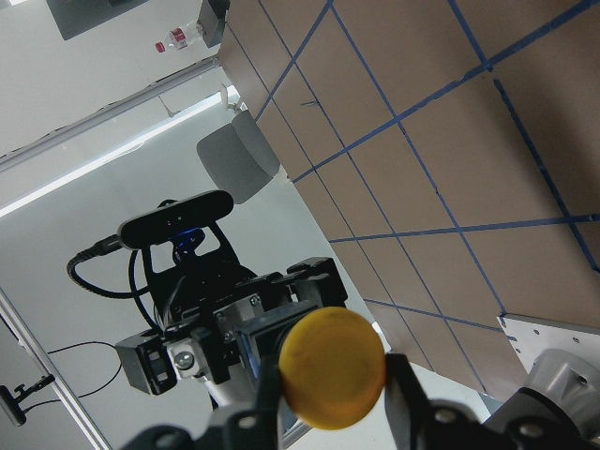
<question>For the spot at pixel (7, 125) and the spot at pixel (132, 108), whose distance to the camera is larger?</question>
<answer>spot at pixel (7, 125)</answer>
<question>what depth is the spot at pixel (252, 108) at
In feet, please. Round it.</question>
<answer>4</answer>
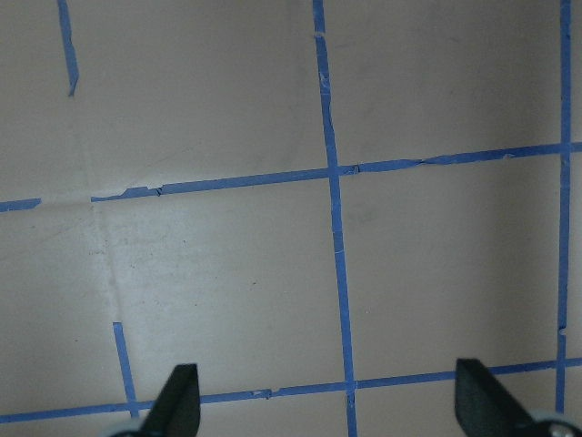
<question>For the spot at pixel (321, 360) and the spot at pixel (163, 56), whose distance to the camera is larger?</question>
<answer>spot at pixel (321, 360)</answer>
